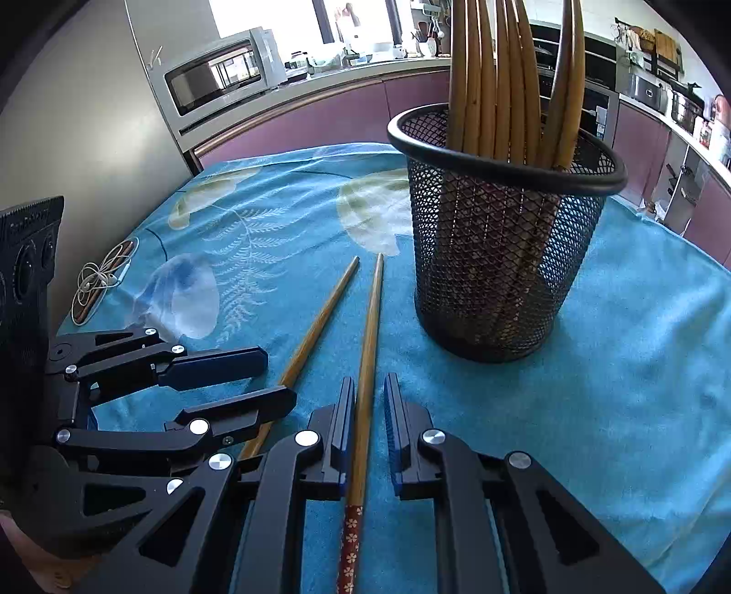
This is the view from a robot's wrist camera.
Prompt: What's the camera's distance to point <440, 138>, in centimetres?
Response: From the viewpoint of this photo, point <440, 138> is 10.5 cm away.

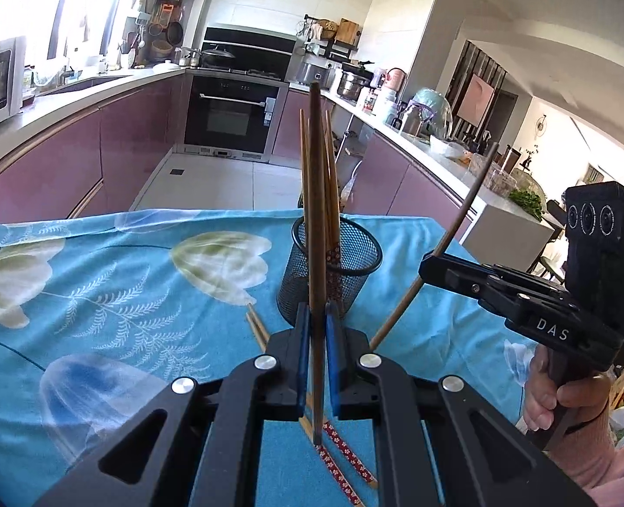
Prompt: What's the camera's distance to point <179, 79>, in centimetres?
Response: From the viewpoint of this photo, point <179, 79> is 163.7 cm away.

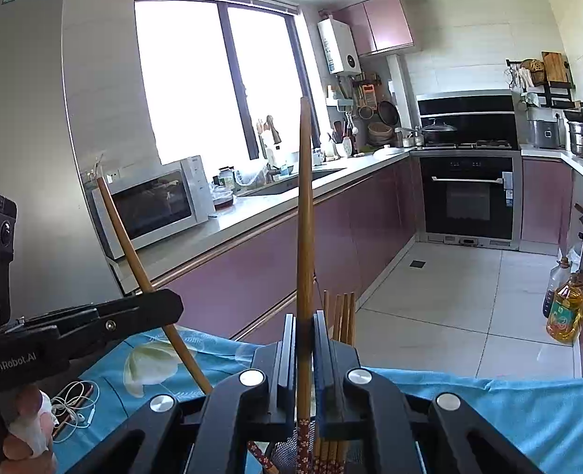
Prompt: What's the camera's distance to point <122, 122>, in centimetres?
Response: From the viewpoint of this photo, point <122, 122> is 109.6 cm away.

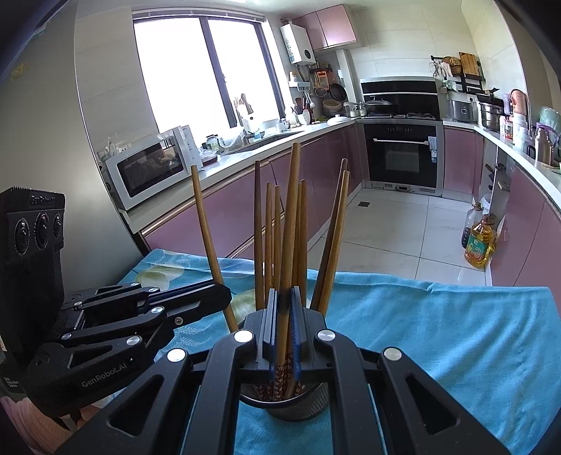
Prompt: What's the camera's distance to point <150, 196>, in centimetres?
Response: From the viewpoint of this photo, point <150, 196> is 80.6 cm away.

